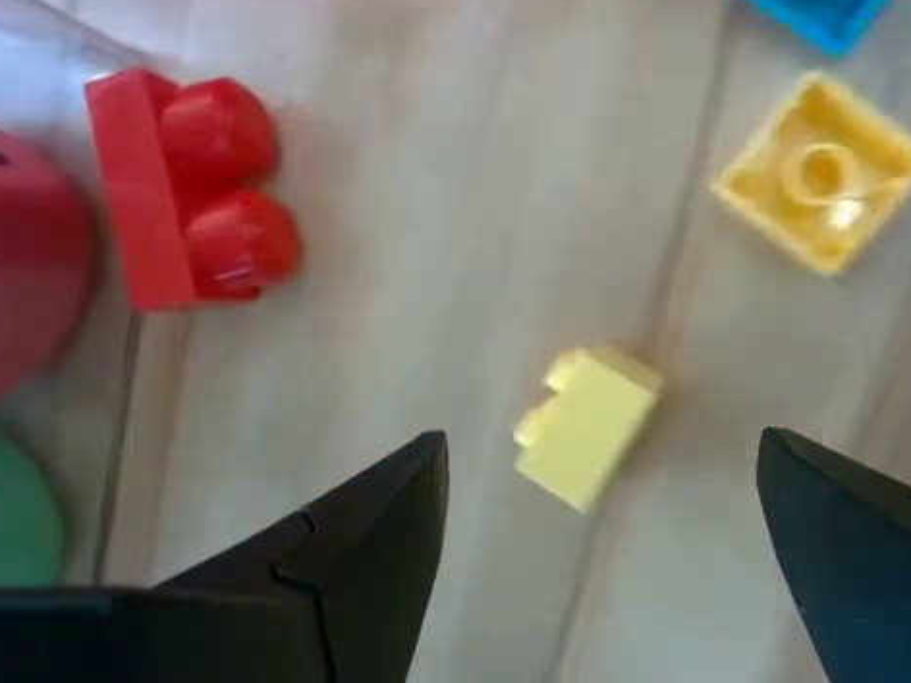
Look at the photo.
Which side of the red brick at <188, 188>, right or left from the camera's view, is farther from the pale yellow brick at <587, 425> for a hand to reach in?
left
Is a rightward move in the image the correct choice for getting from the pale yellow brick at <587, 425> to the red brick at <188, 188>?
no
